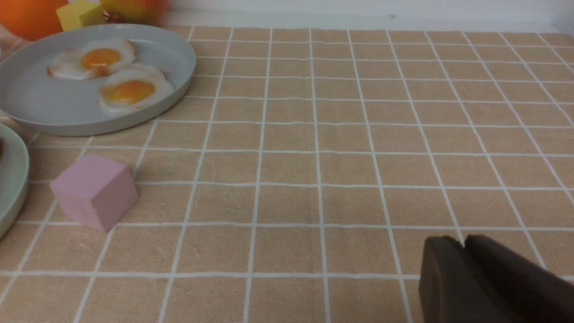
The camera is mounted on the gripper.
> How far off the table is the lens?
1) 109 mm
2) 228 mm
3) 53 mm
2) 228 mm
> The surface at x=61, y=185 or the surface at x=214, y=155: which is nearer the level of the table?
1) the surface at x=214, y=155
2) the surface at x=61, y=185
1) the surface at x=214, y=155
